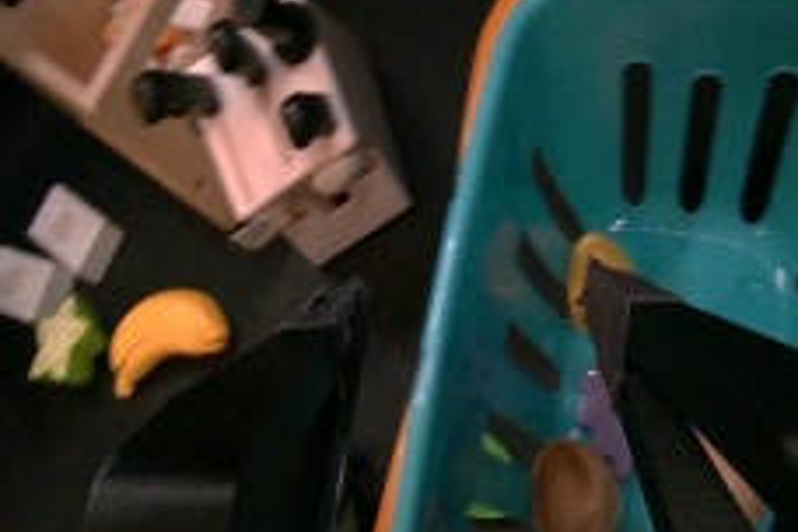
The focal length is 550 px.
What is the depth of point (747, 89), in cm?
24.4
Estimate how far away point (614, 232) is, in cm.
31.6
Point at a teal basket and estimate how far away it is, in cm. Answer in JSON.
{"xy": [726, 117], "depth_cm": 25.8}
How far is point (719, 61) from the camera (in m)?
0.240
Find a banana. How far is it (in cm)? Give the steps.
Position in the image: (162, 327)
Edges: (109, 361), (218, 307)
Size in pixels = √((218 − 109)² + (361 − 307)²) = 122 px
Actual size ≈ 8.6 cm
Distance from the camera = focal length × actual size ÷ size in pixels = 550 × 8.6 ÷ 122 = 38.8 cm
